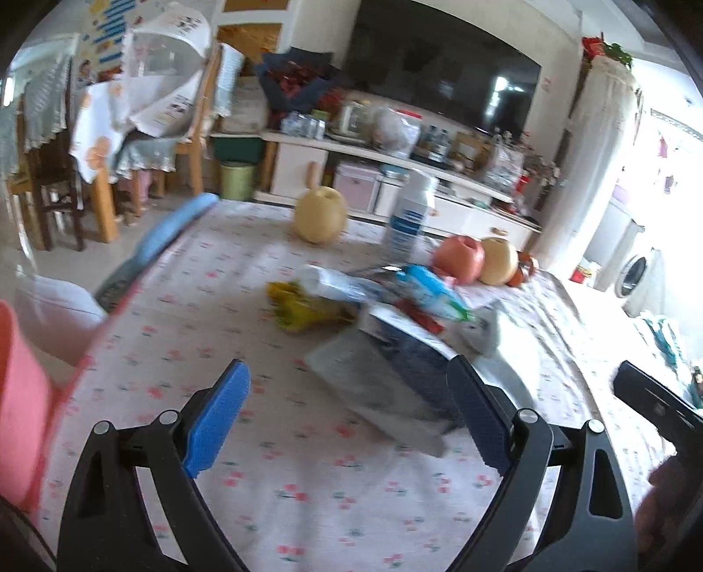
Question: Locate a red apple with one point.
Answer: (459, 258)

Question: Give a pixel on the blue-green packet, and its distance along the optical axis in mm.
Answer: (431, 291), 235 millimeters

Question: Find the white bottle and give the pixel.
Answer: (407, 220)

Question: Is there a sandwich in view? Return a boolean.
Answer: false

